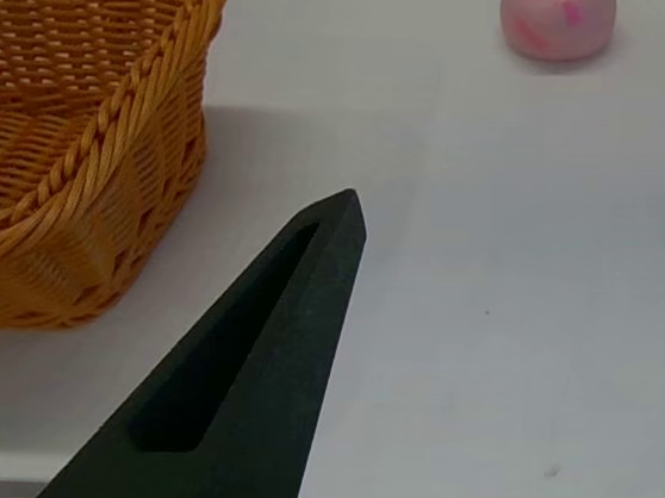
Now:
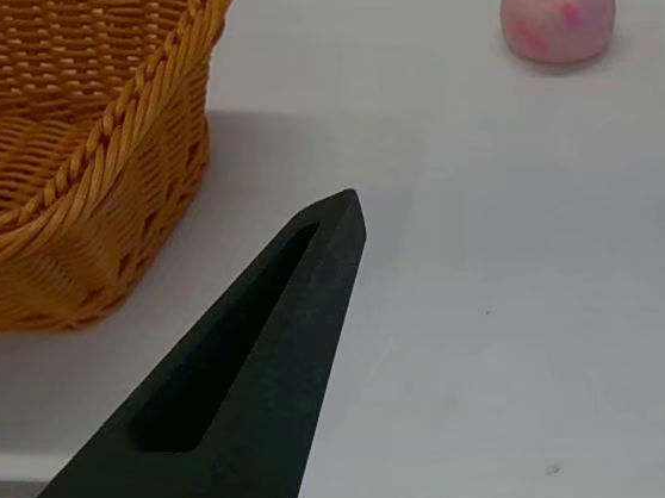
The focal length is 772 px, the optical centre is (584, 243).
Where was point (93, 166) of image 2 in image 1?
[88, 162]
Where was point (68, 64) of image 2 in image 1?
[63, 59]
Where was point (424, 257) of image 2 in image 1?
[422, 256]
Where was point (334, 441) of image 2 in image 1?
[330, 441]
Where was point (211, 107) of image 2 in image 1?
[208, 103]
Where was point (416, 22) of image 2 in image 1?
[415, 18]
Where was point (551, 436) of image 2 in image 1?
[548, 438]
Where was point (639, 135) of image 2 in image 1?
[639, 133]
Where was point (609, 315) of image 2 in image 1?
[608, 315]
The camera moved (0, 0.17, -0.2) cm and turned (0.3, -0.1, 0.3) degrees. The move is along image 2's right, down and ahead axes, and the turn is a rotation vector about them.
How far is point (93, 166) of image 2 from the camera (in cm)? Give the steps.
In image 1: (88, 162)
Lens distortion: small
With the camera's turn undone = (88, 162) rotated by (-0.3, 0.1, -0.3) degrees = (90, 169)
Disparity in x = 90 - 93 = -3 px, too small to triangulate
Estimated depth ≈ 25.6 cm
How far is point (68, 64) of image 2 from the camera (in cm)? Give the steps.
In image 1: (63, 59)
Lens distortion: small
With the camera's turn undone = (63, 59) rotated by (-0.3, 0.1, -0.3) degrees = (65, 66)
Disparity in x = 65 - 68 = -3 px, too small to triangulate
Estimated depth ≈ 36.1 cm
